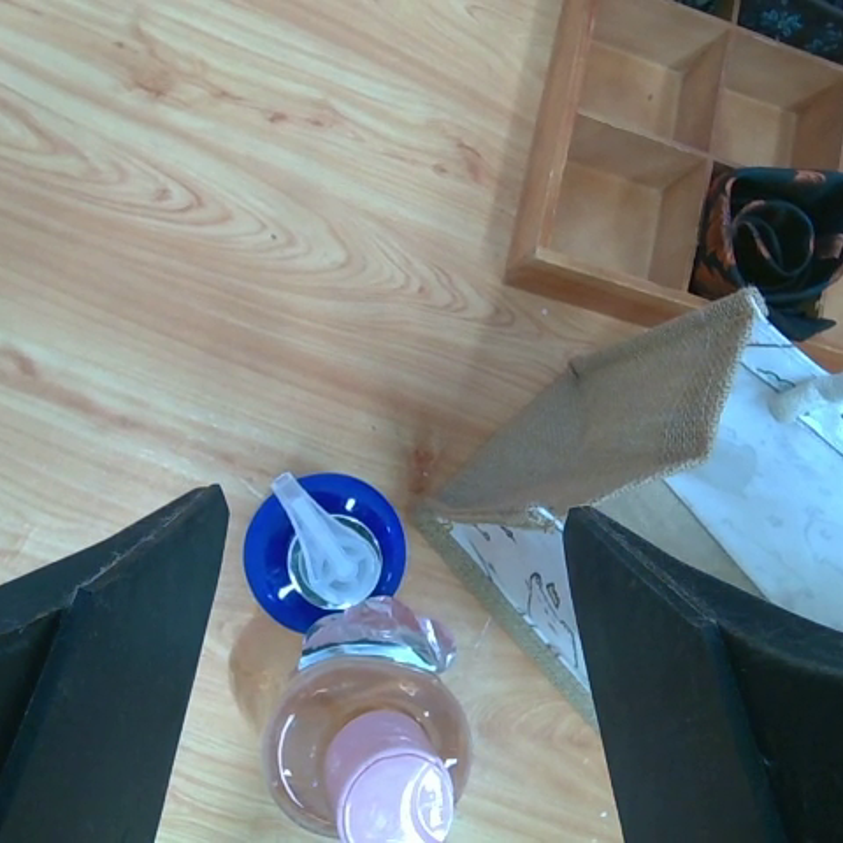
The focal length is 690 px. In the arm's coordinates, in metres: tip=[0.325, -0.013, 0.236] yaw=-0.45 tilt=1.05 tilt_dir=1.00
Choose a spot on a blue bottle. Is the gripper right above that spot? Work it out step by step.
Blue bottle: at (325, 554)
Where the gripper would land: (347, 522)
Offset right in the picture: about -0.011 m
Offset up in the picture: about -0.010 m
Picture right, in the arm's axes = (cos(yaw), sin(yaw)) = (cos(-0.45), sin(-0.45)) = (0.900, -0.435)
Picture up, in the arm's axes = (-sin(yaw), cos(yaw)) = (0.435, 0.900)
Move = offset right * picture right + offset up * picture up = -0.011 * (0.900, -0.435) + (-0.010) * (0.435, 0.900) = (-0.014, -0.004) m
Goal = tip + move = (0.325, -0.013) + (-0.014, -0.004) = (0.311, -0.017) m
Distance to move = sqrt((-0.014)^2 + (-0.004)^2) = 0.015 m
Lined up (within 0.02 m)? 0.015 < 0.02, so yes
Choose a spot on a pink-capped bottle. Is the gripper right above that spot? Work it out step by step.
Pink-capped bottle: at (371, 764)
Where the gripper would land: (347, 522)
Offset right in the picture: about 0.001 m
Offset up in the picture: about -0.059 m
Picture right, in the arm's axes = (cos(yaw), sin(yaw)) = (cos(-0.45), sin(-0.45)) = (0.900, -0.435)
Picture up, in the arm's axes = (-sin(yaw), cos(yaw)) = (0.435, 0.900)
Move = offset right * picture right + offset up * picture up = 0.001 * (0.900, -0.435) + (-0.059) * (0.435, 0.900) = (-0.025, -0.054) m
Goal = tip + move = (0.325, -0.013) + (-0.025, -0.054) = (0.300, -0.067) m
Distance to move = sqrt((-0.025)^2 + (-0.054)^2) = 0.060 m
Lined up (within 0.02 m)? 0.060 >= 0.02, so no
